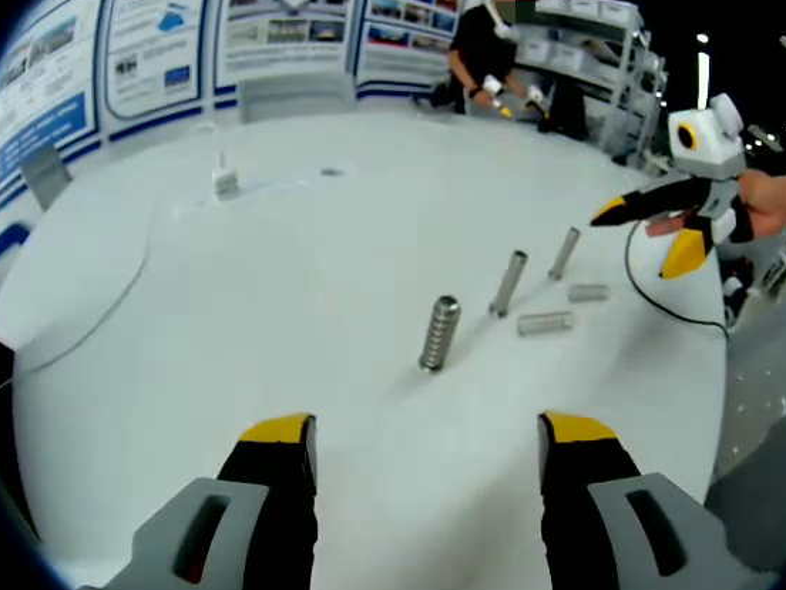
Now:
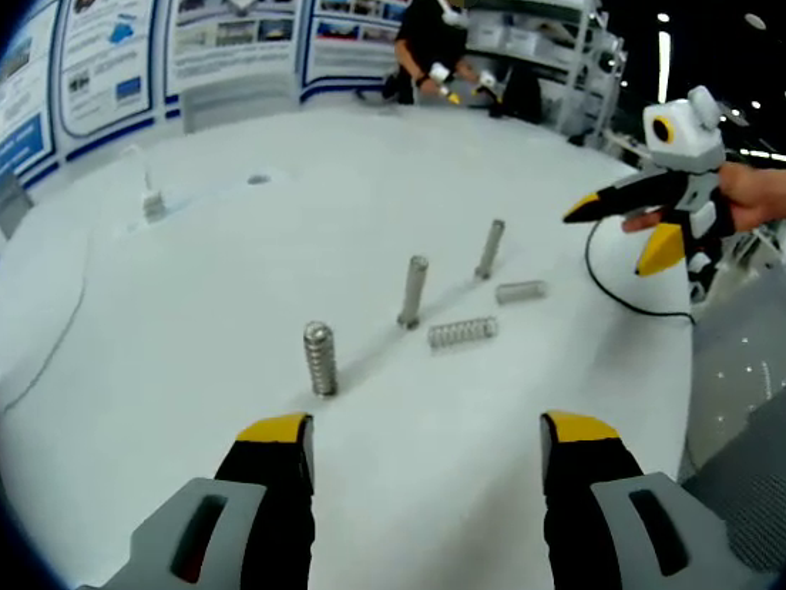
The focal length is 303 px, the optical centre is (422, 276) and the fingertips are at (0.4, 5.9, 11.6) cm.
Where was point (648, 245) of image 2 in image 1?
[671, 250]
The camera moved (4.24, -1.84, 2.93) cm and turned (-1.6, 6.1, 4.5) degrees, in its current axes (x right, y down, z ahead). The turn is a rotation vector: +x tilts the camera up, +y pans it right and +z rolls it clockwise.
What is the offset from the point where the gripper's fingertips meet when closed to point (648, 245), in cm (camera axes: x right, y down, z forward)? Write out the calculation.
Match in image 1: (671, 250)
Lens distortion: too large to triangulate
Estimated depth ≈ 16.9 cm
Right of the camera ≈ 15.9 cm
Down from the camera ≈ -2.1 cm
From the fingertips = (right, down, depth) - fingertips = (15.9, -2.1, 16.9) - (0.4, 5.9, 11.6) = (15.5, -8.0, 5.3) cm
Between the fingers? no
